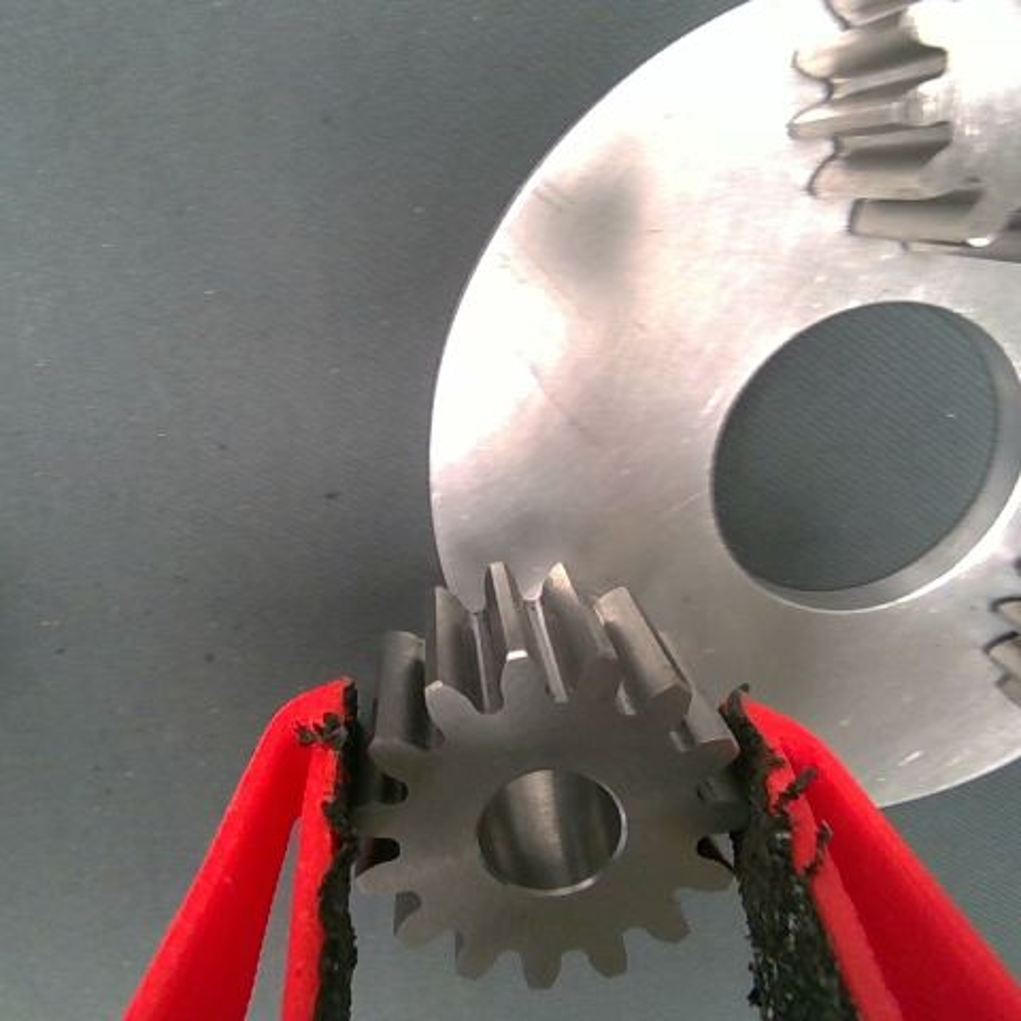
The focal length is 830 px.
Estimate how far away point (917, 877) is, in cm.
6.6
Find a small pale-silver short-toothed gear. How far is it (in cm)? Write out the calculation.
Pixel: (554, 792)
Edges: (369, 747), (742, 808)
Apparent span = √((742 − 369)² + (808 − 747)²) = 378 px
Physical span ≈ 3.9 cm
Depth = focal length × physical span ÷ apparent span = 830 × 3.9 ÷ 378 = 8.6 cm
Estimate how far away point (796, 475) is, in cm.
13.6
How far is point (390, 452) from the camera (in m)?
0.131
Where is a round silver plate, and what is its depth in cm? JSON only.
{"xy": [666, 249], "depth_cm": 11.6}
